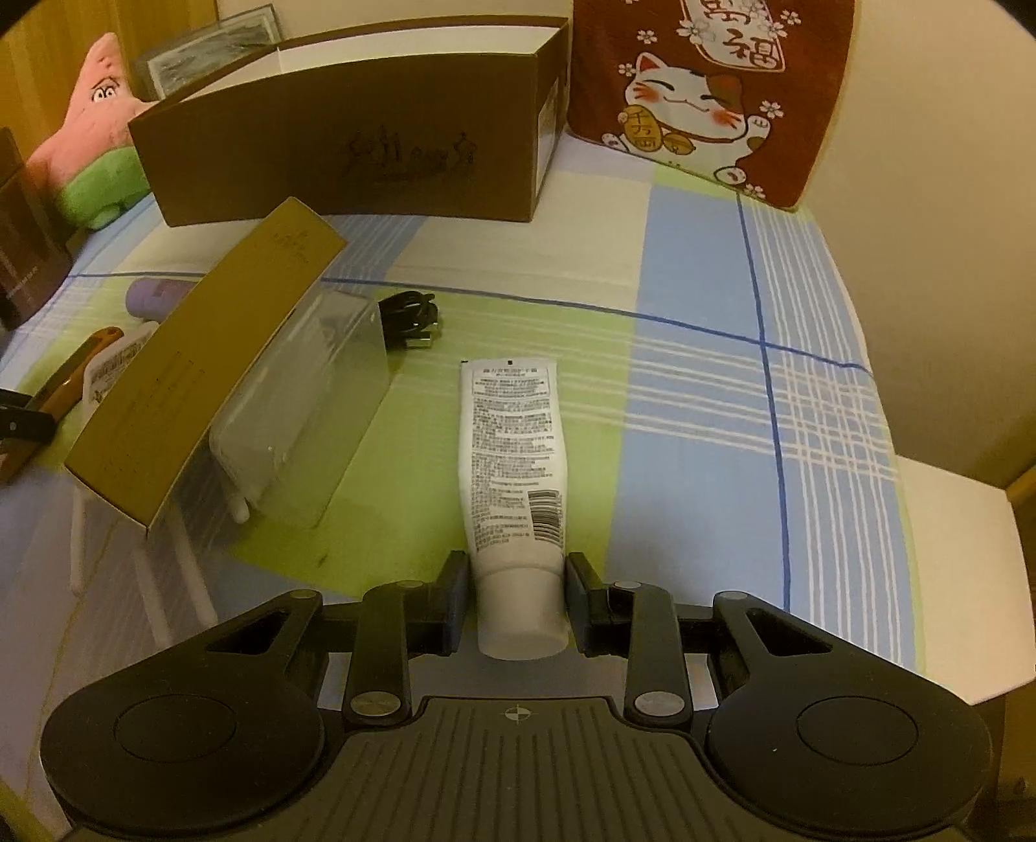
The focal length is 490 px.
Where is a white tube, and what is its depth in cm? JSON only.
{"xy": [512, 469], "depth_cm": 15.6}
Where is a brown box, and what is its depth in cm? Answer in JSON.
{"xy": [433, 115], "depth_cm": 23.7}
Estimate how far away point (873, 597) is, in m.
0.161
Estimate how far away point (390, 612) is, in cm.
8.3
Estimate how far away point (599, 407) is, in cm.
21.7
